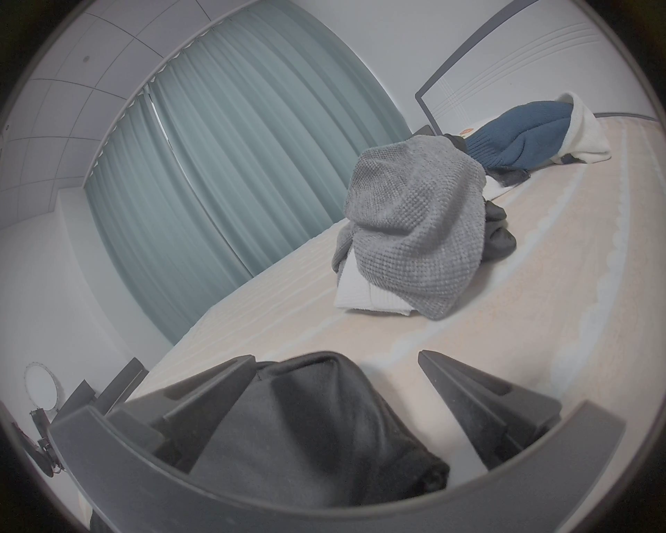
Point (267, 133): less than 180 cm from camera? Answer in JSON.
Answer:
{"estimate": true}
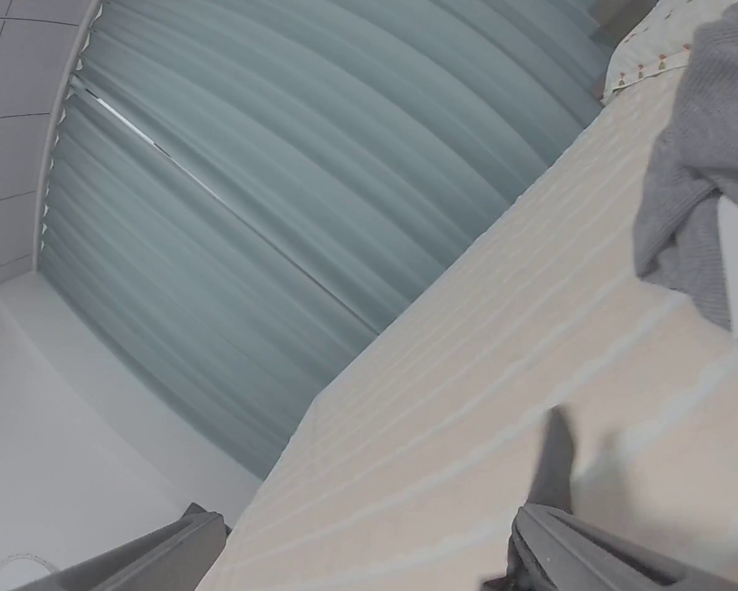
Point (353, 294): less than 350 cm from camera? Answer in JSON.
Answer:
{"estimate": true}
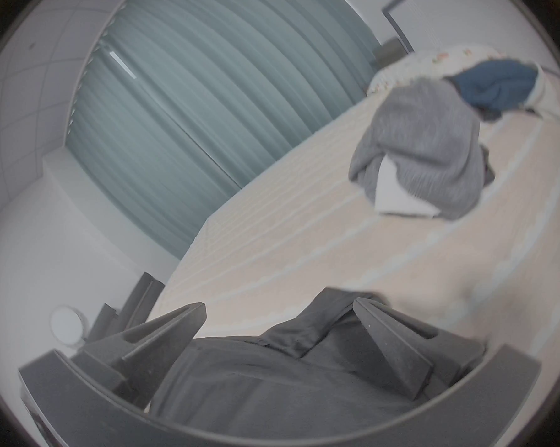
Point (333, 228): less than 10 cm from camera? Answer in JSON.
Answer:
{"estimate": false}
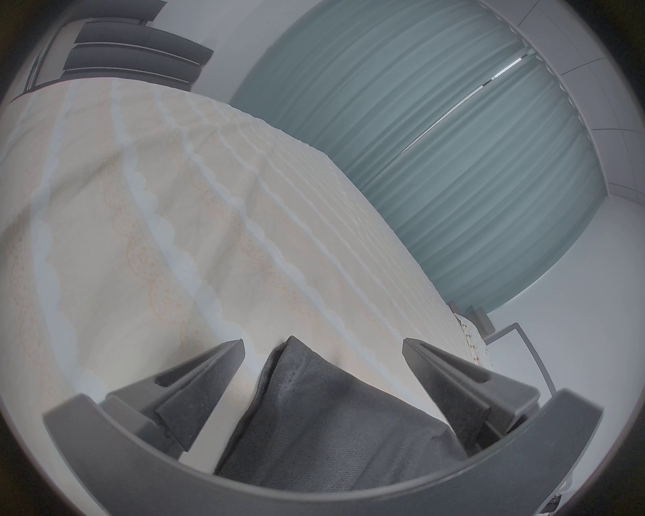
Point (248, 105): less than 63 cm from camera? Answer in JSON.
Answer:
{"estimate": false}
